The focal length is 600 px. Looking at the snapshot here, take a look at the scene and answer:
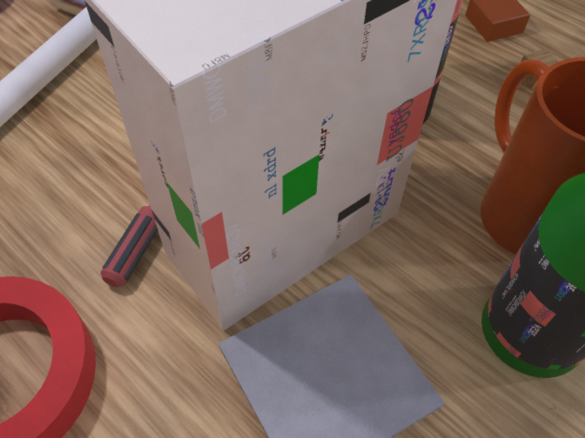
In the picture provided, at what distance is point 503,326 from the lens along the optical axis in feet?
1.139

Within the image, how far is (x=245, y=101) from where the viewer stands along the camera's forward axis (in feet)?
0.764

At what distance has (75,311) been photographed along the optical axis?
0.354 m

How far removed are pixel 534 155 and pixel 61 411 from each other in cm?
29.9

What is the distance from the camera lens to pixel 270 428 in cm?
33.6

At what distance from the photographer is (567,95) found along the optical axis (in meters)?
0.371

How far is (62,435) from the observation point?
0.335m

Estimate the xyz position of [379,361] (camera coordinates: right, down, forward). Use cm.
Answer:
(5.2, 8.5, 35.9)

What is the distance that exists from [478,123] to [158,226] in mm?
264

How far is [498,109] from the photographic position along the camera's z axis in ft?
1.373

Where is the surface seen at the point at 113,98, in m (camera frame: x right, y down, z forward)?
(-0.147, -0.099, 0.487)

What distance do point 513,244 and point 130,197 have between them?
268 millimetres

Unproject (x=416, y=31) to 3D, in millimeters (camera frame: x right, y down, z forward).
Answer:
(57, -86, 277)

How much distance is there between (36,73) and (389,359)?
1.151ft

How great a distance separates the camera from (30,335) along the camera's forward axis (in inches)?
14.59

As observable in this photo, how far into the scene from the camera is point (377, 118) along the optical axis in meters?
0.310

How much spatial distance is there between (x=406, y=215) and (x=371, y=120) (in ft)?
0.438

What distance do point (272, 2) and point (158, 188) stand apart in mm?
124
